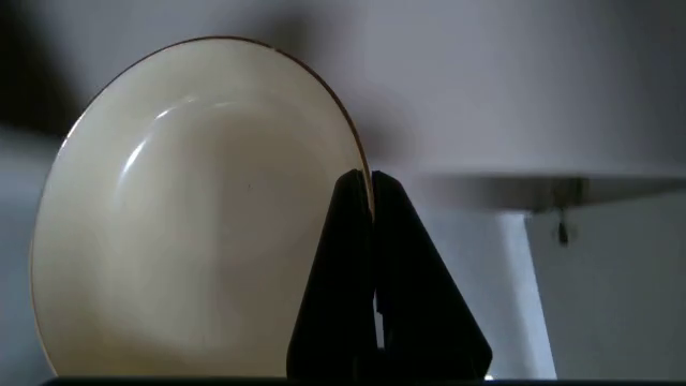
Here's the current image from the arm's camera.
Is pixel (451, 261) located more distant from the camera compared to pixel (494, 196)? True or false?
true
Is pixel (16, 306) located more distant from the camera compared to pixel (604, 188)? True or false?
true
